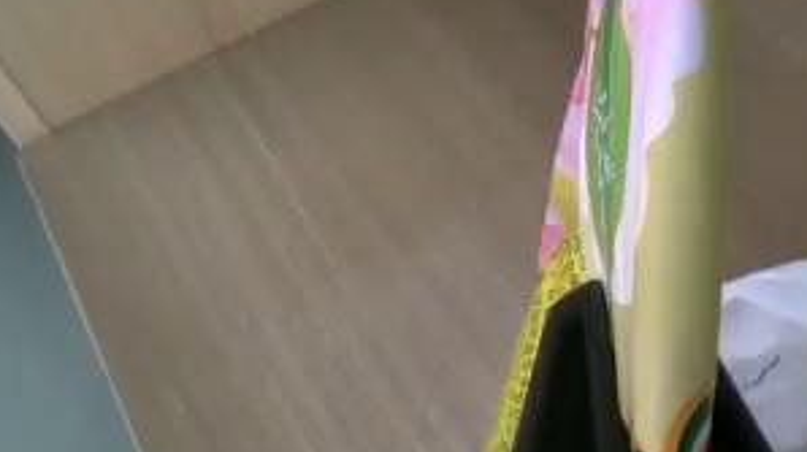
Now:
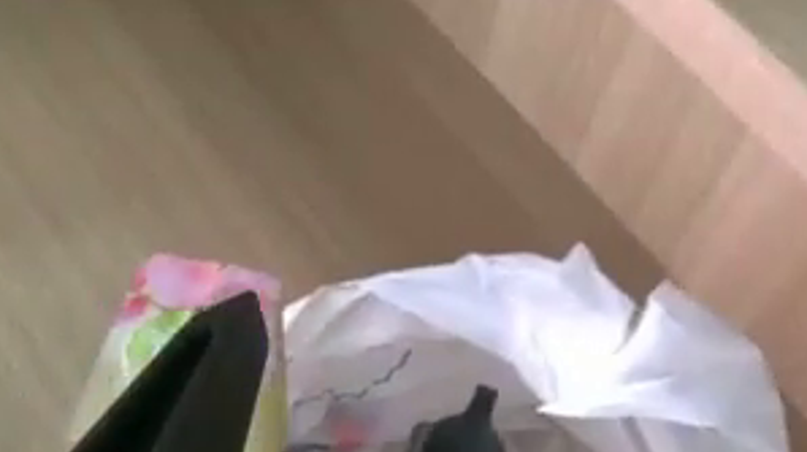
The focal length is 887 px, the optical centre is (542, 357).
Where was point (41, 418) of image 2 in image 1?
[405, 446]
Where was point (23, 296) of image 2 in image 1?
[378, 321]
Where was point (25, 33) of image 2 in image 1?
[357, 54]
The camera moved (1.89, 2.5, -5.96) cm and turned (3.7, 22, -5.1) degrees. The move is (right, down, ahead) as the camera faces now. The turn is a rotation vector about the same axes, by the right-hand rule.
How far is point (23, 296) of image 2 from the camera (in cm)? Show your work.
Match in image 1: (378, 321)
Lens distortion: small
Without the rotation = (378, 321) rotated by (-3.7, -22, 5.1) degrees = (-20, 344)
Parallax in y = 344 - 296 = 48 px
Pixels from centre = 344 - 357 = -13 px
Depth = (focal length * move down - pixels from centre * move ahead) / parallax = (887 * 2.5 - (-13) * (-5.96)) / 48 = (2217.5 - 77.48) / 48 = 2140.02 / 48 = 44.6 cm
